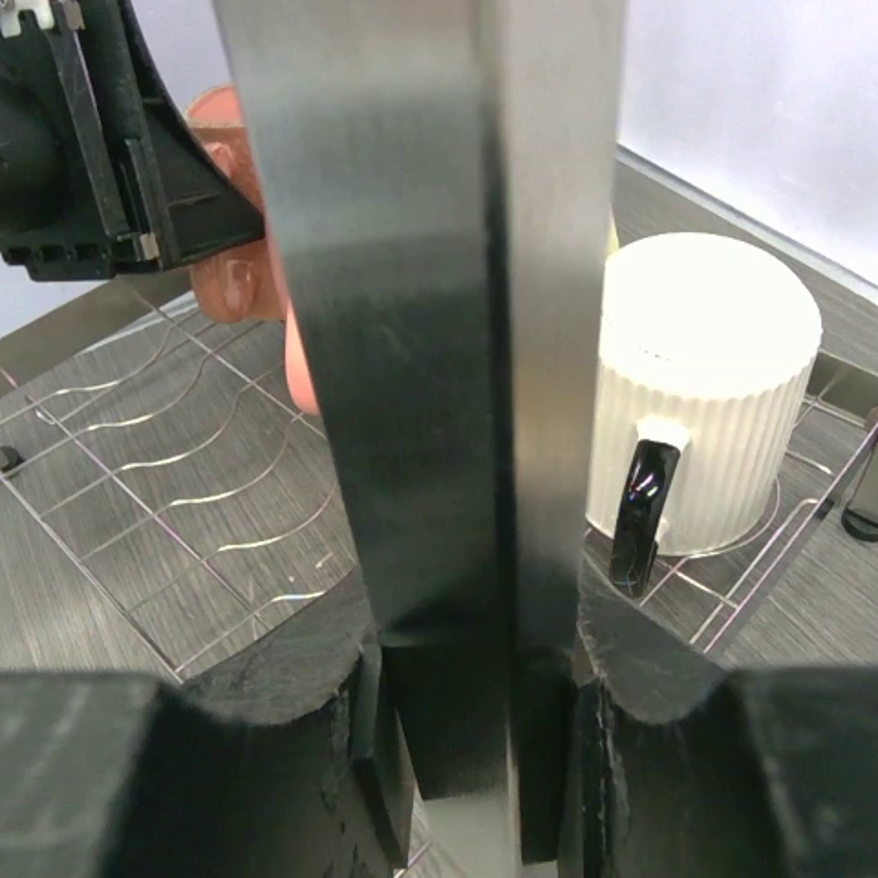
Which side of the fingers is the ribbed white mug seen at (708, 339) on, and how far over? 73 mm right or so.
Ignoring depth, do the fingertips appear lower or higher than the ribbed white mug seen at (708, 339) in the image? In the image, the fingertips appear lower than the ribbed white mug seen at (708, 339).
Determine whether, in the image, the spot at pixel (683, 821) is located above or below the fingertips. In the image, the spot at pixel (683, 821) is below the fingertips.
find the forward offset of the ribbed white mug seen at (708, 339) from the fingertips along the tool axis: Looks like 113 mm.
